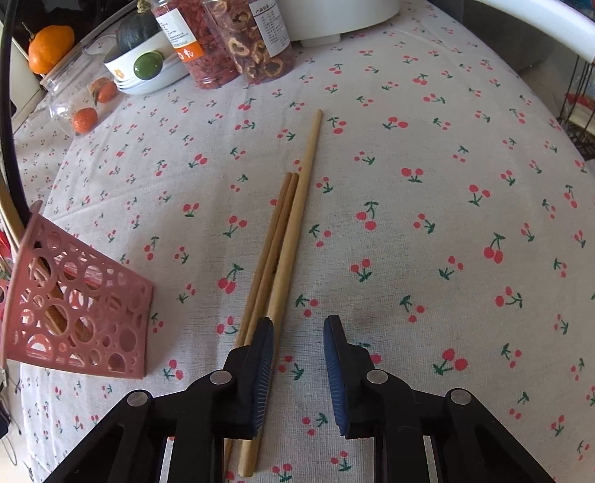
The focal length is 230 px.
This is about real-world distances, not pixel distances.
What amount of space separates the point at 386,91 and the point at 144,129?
0.247m

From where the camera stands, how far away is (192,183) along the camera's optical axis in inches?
7.66

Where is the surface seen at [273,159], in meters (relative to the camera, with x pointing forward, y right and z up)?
(0.183, -0.018, 0.063)

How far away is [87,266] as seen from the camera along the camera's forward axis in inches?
4.49

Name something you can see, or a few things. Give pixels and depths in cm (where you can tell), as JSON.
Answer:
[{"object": "bowl", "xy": [131, 64]}, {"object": "basket", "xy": [74, 308], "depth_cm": 10.3}, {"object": "loose chopsticks", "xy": [286, 238], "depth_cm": 15.2}]

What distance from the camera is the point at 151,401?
66mm

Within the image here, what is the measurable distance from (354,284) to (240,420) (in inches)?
3.56

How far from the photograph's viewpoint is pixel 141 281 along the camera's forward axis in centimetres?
15.8

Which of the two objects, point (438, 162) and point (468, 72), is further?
point (468, 72)

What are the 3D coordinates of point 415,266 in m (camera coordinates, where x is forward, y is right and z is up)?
(0.133, 0.060, -0.008)

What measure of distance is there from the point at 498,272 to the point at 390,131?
115mm

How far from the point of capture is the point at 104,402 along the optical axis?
0.142 meters

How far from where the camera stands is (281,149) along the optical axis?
18.5cm

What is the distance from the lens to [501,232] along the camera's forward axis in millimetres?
126

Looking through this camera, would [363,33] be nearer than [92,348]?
No

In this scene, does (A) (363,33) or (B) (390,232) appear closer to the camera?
(B) (390,232)

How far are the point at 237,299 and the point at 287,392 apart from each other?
0.058 metres

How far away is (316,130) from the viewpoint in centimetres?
18.3
